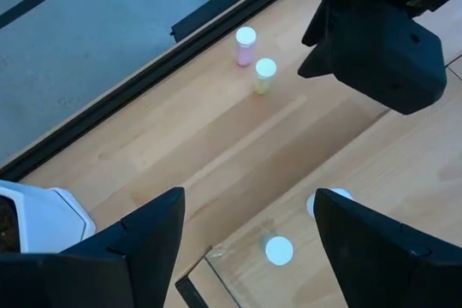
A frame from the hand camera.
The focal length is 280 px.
If I'm the end effector, what's the offset to the white plant pot at (26, 217) from my fingertips? (Unit: inches) left: 7.5 / down: 3.2 / forward: 4.6
